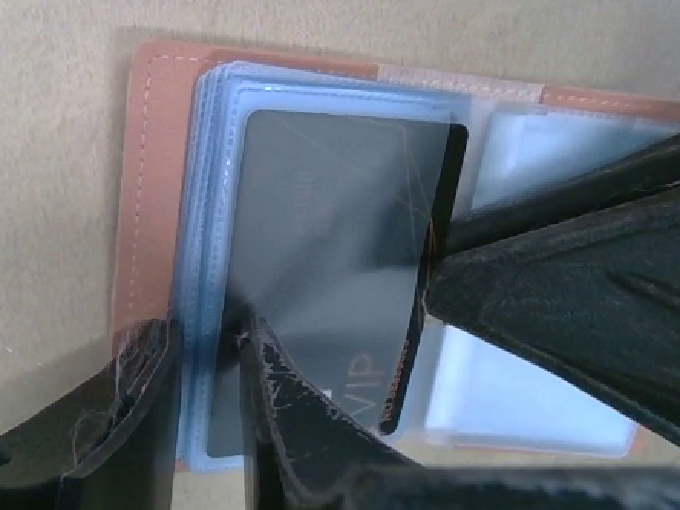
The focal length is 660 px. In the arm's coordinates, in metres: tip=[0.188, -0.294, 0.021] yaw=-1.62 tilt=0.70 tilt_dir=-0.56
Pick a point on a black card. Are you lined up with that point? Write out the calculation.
Black card: pixel (340, 173)
Going straight down, the gripper lands at: (205, 328)
Error right in the image ≈ 0.030 m
Error up in the image ≈ 0.035 m
Image right, in the arm's axes = (cos(yaw), sin(yaw)) = (cos(-1.62), sin(-1.62)) = (-0.049, -0.999)
Image up, in the arm's axes = (-sin(yaw), cos(yaw)) = (0.999, -0.049)
Move = error right × image right + error up × image up = 0.030 × (-0.049, -0.999) + 0.035 × (0.999, -0.049) = (0.033, -0.032) m
Target = tip + move = (0.188, -0.294) + (0.033, -0.032) = (0.221, -0.326) m
Length of the move = √(0.033² + (-0.032)²) = 0.046 m
Lined up (within 0.02 m)? 0.046 ≥ 0.02, so no
